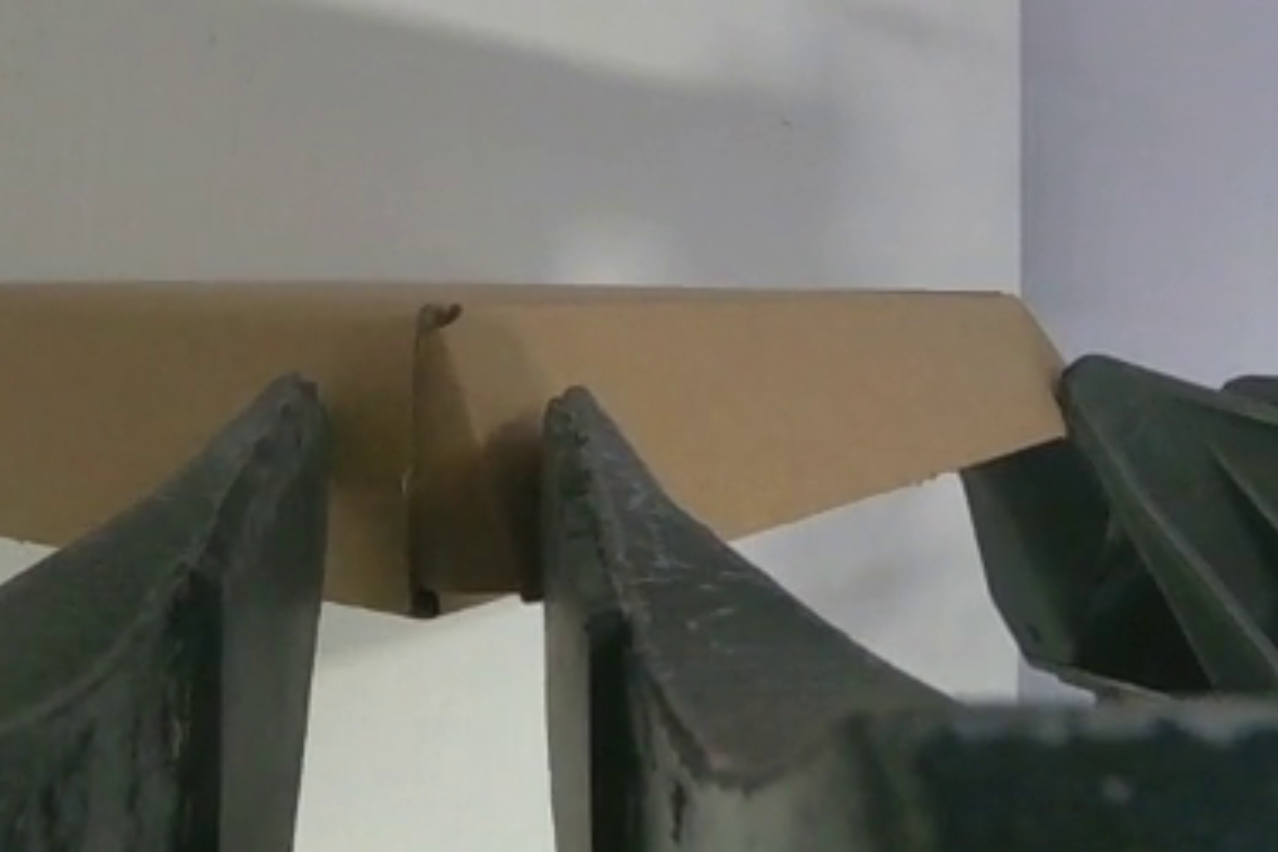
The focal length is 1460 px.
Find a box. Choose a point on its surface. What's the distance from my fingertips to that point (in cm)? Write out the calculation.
Where the fingertips would meet: pixel (428, 410), depth ≈ 14.9 cm
Box: pixel (42, 400), depth ≈ 18.1 cm
Ahead = object depth − fingertip depth = 18.1 − 14.9 = 3.2 cm
Right of the fingertips ≈ -4.9 cm
Down from the fingertips ≈ 0.3 cm
Straight-line distance = √(ahead² + right² + down²) = √(3.2² + (-4.9)² + 0.3²) = 5.9 cm
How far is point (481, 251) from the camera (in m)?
0.367
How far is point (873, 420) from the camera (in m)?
0.221
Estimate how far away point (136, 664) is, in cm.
7.7
